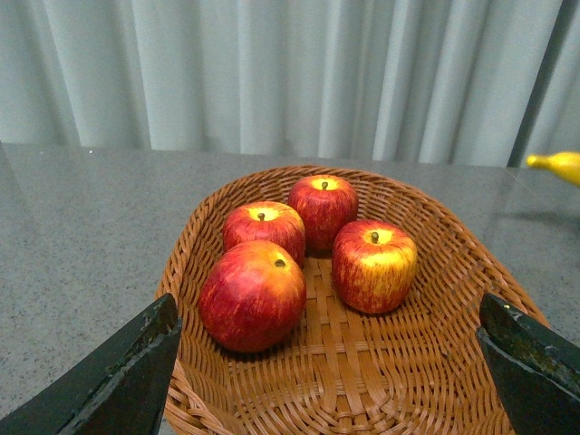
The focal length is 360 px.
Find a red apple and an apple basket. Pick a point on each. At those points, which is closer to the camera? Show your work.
Red apple: pixel (270, 221), depth ≈ 29.5 cm
Apple basket: pixel (403, 371), depth ≈ 24.9 cm
Compare the depths: 24.9 < 29.5
Closer: apple basket
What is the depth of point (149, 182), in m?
0.539
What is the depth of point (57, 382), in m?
0.066
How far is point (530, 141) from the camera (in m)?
0.633
